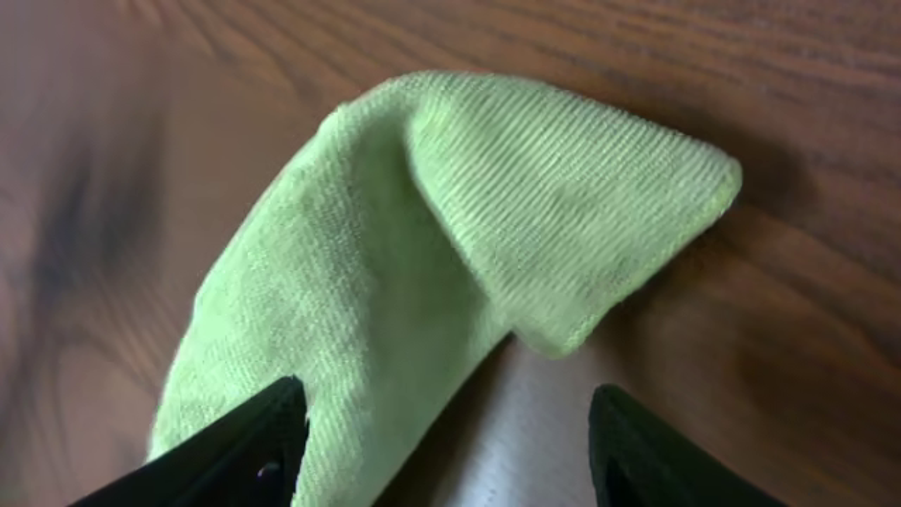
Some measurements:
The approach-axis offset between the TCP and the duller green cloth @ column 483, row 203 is 1.6 inches.
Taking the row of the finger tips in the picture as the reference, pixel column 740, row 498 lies below it.
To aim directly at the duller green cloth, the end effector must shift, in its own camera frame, up.
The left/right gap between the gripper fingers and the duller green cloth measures 0.4 inches to the right.
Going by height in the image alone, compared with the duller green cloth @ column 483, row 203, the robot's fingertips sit lower.
